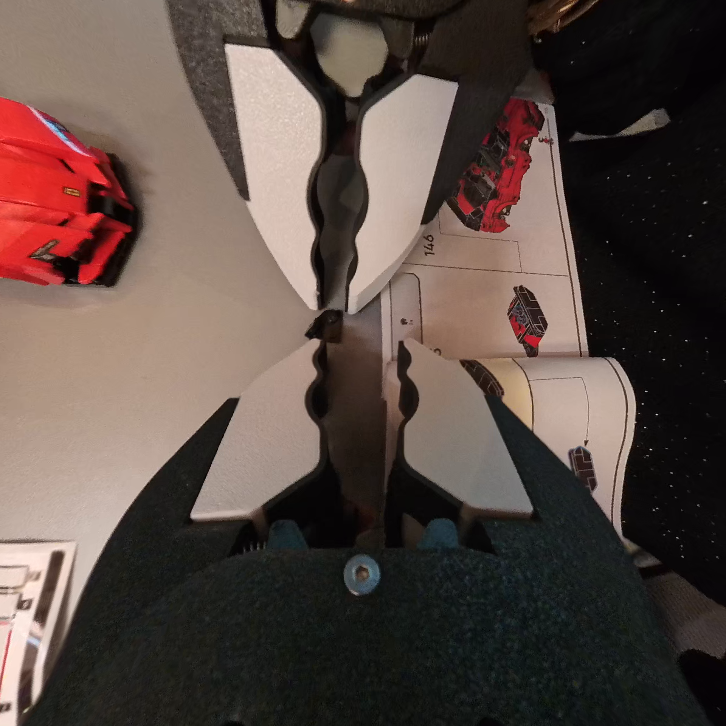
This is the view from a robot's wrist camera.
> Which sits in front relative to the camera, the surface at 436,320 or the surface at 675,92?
surface at 436,320
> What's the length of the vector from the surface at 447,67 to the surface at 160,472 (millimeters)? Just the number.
128
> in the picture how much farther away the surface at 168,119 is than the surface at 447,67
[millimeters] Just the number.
69
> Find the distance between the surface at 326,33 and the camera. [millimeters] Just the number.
87
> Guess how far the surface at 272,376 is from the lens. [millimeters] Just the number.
102
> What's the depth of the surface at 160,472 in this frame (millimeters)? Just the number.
71
